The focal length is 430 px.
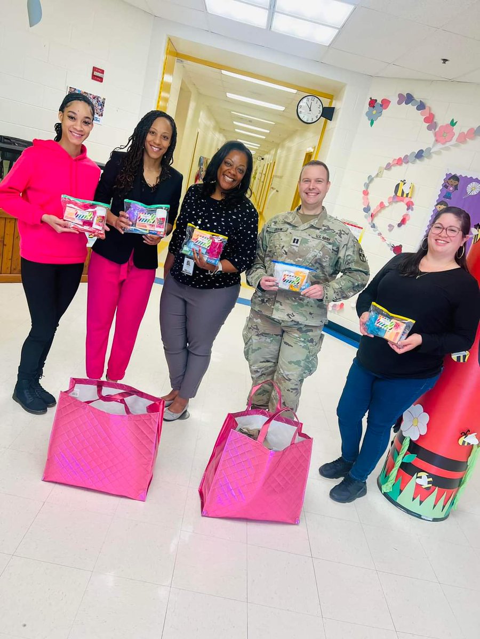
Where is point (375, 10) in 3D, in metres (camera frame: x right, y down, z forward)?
(1.09, -2.48, 3.46)

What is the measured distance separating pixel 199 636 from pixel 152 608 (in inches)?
6.8

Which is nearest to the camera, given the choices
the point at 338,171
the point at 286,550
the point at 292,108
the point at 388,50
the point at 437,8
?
the point at 286,550

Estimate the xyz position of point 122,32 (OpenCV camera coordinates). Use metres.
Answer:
(-1.25, -3.07, 4.62)

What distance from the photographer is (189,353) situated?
7.82 ft

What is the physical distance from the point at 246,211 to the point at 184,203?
31 centimetres

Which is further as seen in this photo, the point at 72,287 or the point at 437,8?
the point at 437,8

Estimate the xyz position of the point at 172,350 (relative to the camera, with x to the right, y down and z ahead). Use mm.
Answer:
(-369, 170, 2361)

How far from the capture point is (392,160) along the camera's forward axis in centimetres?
488

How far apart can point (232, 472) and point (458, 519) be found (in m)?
1.36

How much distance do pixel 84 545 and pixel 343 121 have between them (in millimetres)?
5176

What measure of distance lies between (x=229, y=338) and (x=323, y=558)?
8.19 ft

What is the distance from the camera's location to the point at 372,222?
16.7 feet

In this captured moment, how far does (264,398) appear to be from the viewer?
2377 millimetres

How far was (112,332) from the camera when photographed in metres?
3.49

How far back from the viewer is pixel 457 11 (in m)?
3.15

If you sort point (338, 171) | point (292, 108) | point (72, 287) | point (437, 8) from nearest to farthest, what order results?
point (72, 287)
point (437, 8)
point (338, 171)
point (292, 108)

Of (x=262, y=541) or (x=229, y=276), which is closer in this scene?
(x=262, y=541)

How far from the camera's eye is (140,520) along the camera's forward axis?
68.1 inches

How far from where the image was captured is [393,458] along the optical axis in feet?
7.50

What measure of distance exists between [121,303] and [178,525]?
113 centimetres

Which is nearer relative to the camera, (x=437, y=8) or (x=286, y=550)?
(x=286, y=550)

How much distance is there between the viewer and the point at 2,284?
156 inches
